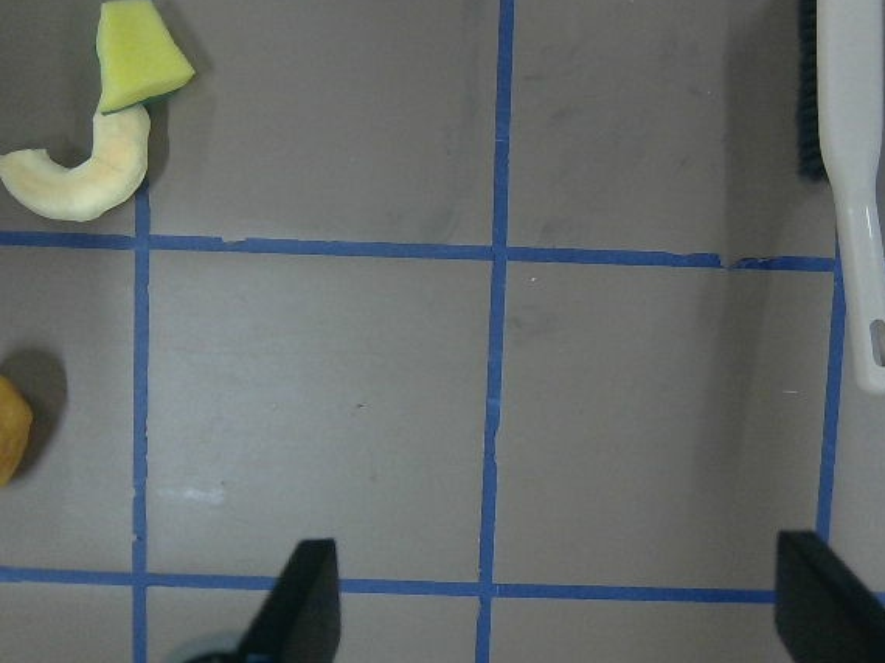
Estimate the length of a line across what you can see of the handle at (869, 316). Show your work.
Real size ~ 12.1 cm
Endpoints: (854, 198), (879, 393)
Size in pixels = sqrt((879 - 854)**2 + (393 - 198)**2) = 197 px
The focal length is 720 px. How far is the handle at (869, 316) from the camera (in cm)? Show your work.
Distance from the camera = focal length * real size / size in pixels = 720 * 12.1 / 197 = 44.2 cm
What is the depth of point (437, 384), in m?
0.50
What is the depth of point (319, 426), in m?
0.50
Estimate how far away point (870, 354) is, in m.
0.43
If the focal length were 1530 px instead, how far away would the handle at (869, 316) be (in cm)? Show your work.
Distance from the camera = focal length * real size / size in pixels = 1530 * 12.1 / 197 = 94.0 cm
